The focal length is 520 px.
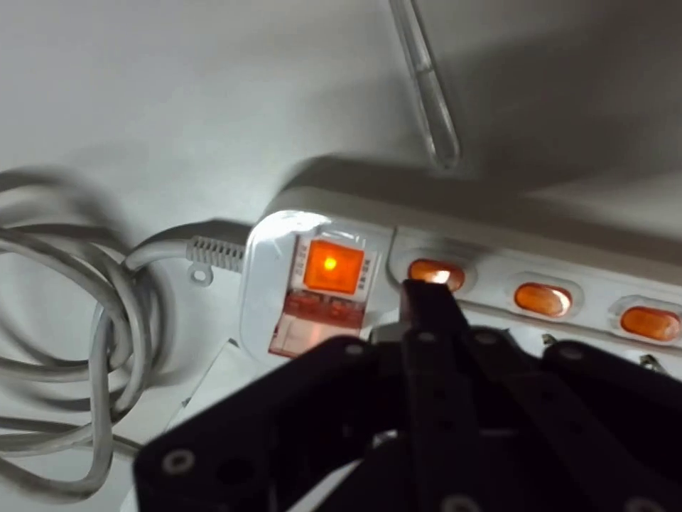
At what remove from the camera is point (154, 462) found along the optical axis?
8.4cm

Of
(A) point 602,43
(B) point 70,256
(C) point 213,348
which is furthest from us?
(C) point 213,348

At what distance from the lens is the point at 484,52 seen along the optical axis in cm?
20.5

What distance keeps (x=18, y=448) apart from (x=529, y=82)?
298mm

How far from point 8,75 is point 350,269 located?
0.17 meters

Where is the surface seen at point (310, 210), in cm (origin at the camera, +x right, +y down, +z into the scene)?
(-1.2, -1.8, 19.9)

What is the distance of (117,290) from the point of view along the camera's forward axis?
23.8 centimetres

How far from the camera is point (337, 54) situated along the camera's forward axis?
20.9cm

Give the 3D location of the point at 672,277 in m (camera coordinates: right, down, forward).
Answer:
(0.131, 0.009, 0.208)

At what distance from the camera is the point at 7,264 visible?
25.7cm

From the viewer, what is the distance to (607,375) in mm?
113

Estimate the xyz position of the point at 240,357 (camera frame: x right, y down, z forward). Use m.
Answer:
(-0.051, 0.051, 0.263)

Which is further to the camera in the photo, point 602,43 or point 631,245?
point 631,245

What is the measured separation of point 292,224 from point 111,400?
155 millimetres

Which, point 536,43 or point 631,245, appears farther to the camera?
point 631,245

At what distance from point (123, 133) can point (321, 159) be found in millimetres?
88

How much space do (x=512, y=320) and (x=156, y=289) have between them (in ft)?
0.55

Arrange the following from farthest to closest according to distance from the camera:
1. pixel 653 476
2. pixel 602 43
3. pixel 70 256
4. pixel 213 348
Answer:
pixel 213 348, pixel 70 256, pixel 602 43, pixel 653 476

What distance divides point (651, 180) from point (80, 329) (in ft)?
0.91

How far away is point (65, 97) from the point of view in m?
0.22

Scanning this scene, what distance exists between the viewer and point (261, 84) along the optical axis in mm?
216

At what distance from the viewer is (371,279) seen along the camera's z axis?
0.680ft

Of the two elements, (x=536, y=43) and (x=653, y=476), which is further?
(x=536, y=43)
